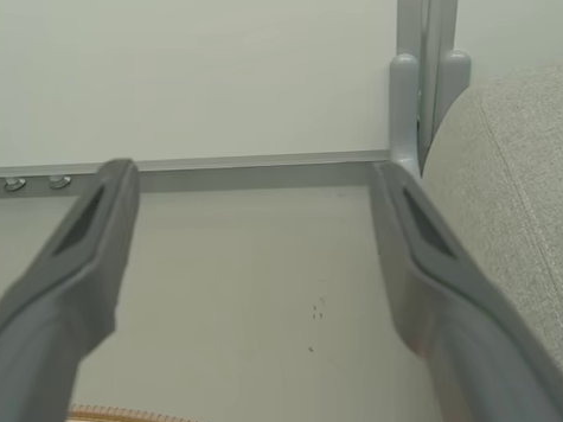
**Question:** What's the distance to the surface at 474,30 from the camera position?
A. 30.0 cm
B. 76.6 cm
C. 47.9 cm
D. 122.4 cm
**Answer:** B.

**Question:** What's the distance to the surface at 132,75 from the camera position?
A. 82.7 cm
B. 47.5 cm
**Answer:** A.

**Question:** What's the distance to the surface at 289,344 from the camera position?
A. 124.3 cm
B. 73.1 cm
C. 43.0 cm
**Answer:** B.

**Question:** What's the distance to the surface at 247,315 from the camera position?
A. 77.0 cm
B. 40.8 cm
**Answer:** A.

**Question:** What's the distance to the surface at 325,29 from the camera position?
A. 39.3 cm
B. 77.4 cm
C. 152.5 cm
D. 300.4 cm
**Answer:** B.

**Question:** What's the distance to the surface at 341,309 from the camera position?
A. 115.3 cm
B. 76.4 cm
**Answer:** B.

